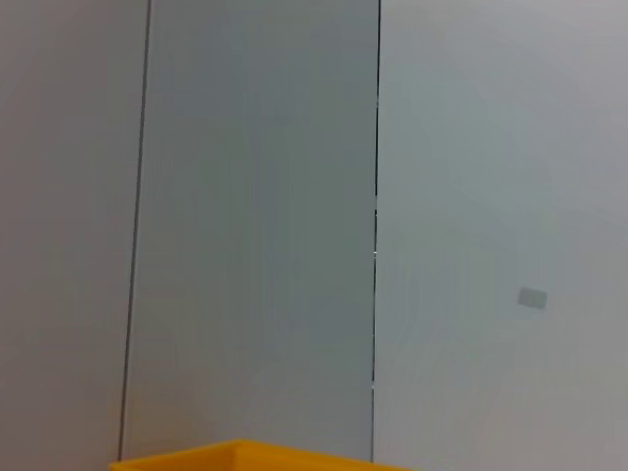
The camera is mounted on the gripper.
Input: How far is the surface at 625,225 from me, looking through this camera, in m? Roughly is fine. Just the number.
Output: 0.70
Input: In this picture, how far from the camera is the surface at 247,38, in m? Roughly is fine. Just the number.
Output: 0.65
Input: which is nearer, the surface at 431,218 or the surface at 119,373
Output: surface at 119,373
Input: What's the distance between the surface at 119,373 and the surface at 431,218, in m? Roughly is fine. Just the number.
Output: 0.46
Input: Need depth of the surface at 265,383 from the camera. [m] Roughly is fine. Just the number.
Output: 0.65
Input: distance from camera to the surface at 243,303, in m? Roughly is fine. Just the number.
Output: 0.63
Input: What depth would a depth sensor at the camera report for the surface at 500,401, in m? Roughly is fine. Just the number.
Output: 0.75
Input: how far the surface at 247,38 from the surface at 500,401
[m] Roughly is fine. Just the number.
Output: 0.49
